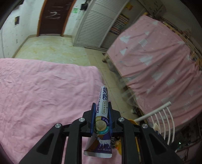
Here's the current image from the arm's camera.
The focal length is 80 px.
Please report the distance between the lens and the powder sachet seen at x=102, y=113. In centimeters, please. 10cm.
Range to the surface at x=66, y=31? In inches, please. 69in.
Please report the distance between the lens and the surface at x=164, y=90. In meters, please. 0.91m.
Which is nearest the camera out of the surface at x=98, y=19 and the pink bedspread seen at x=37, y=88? The pink bedspread seen at x=37, y=88.
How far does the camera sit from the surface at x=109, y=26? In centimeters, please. 153cm.
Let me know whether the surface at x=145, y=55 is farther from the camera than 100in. Nope.
